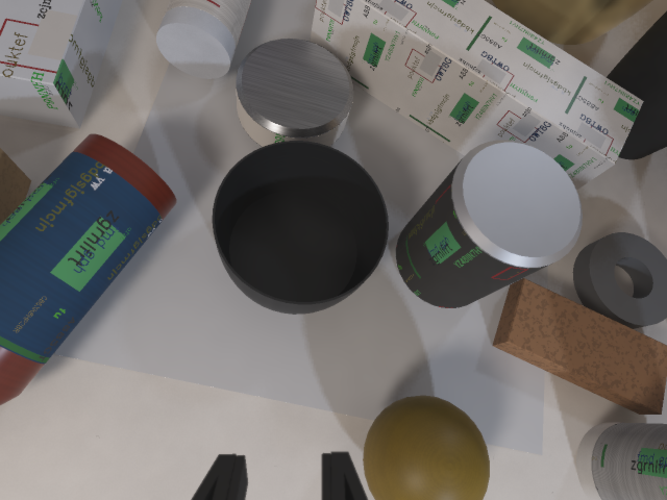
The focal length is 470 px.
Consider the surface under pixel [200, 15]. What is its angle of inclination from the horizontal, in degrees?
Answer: 10
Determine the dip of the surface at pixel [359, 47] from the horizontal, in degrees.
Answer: 90
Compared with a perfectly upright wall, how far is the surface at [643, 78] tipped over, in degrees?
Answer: 4
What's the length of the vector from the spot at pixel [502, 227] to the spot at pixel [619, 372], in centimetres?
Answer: 16.6
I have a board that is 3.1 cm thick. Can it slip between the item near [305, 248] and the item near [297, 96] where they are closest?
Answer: nope
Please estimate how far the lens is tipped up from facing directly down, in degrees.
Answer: 21
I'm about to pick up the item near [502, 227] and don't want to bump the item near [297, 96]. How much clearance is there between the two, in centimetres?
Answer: 8.3
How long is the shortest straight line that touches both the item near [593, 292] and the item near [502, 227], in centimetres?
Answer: 6.9
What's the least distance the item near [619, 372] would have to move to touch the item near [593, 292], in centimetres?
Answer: 0.4
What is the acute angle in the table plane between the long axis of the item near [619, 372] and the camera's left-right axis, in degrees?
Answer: 23
